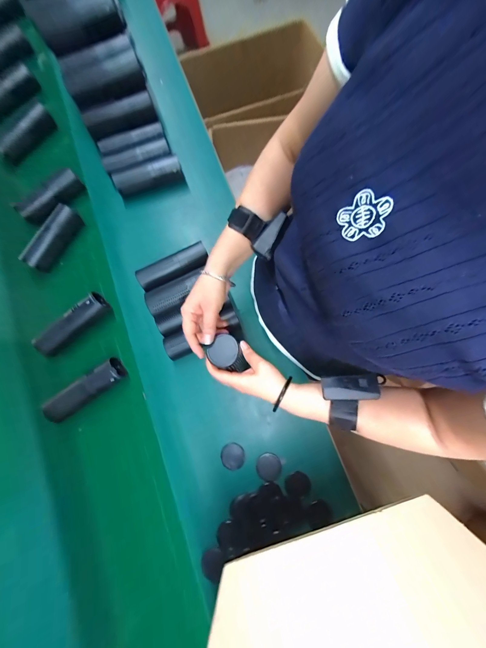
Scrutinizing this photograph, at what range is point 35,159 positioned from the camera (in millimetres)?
784

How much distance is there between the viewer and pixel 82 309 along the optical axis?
53.0cm

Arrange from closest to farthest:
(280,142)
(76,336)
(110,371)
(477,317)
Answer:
(477,317)
(280,142)
(110,371)
(76,336)

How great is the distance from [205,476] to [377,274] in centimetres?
59.2

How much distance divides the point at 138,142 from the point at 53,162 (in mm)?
458

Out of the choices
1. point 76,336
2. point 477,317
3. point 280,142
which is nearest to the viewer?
point 477,317

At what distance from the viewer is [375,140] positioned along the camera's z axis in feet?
0.557

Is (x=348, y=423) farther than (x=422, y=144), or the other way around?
(x=348, y=423)

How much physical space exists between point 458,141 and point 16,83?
124.1 cm

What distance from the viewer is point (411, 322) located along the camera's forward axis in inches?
6.56

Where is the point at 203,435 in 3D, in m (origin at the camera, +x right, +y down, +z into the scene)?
(-0.102, 0.291, 0.636)

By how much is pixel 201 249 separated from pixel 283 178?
247 mm

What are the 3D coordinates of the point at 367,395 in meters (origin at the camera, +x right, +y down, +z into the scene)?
(0.159, 0.091, 0.310)

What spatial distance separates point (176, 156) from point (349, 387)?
0.632 m

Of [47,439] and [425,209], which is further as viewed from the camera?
[47,439]

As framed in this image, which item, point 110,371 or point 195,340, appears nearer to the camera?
point 195,340

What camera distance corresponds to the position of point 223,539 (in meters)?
0.472

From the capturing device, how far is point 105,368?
512mm

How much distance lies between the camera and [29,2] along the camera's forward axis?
2.009 feet

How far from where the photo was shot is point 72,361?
0.588 metres

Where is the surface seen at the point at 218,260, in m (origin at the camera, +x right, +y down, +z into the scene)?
(-0.038, -0.095, 0.366)

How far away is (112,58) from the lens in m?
0.554

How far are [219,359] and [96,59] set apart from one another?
2.386ft
